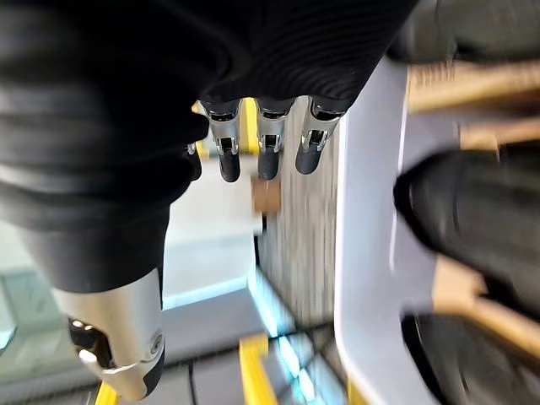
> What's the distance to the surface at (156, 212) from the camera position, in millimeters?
Roughly 62 millimeters.
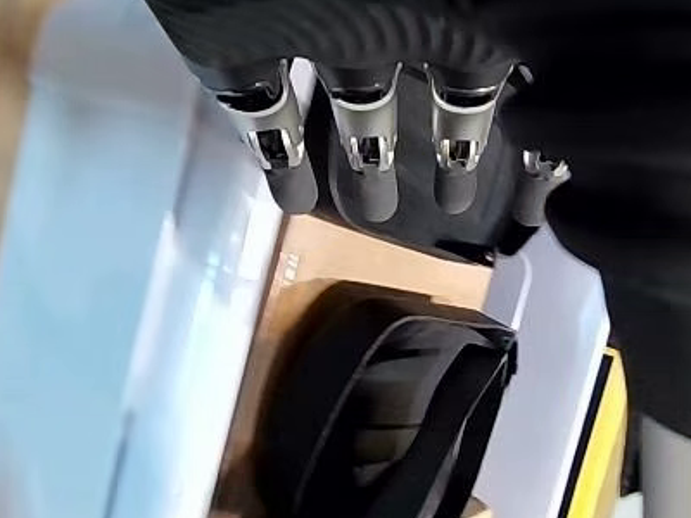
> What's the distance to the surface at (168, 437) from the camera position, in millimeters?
Roughly 167 millimeters.
